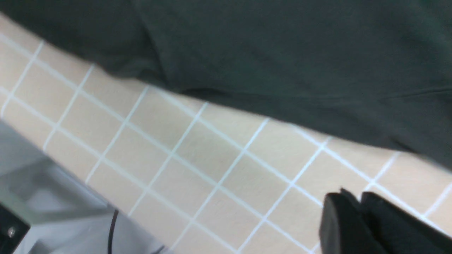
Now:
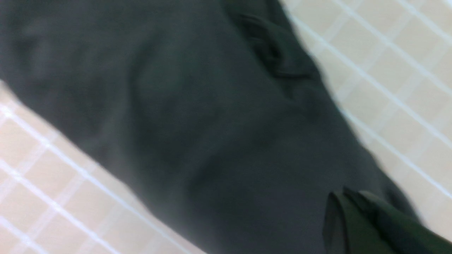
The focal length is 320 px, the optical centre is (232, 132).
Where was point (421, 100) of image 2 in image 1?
out of view
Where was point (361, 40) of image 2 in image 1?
out of view
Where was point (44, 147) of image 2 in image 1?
out of view
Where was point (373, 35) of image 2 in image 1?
out of view
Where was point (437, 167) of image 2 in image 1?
out of view
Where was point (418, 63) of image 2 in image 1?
out of view
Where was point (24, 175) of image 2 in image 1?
out of view
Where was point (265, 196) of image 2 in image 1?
out of view
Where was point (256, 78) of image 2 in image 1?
out of view
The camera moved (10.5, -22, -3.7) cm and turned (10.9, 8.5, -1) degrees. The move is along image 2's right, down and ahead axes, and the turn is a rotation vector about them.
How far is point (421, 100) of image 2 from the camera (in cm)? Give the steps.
Match in image 1: out of view, so can't triangulate
Estimated depth ≈ 30.2 cm
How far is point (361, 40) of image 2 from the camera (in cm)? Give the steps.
Match in image 1: out of view, so can't triangulate
Estimated depth ≈ 30.1 cm
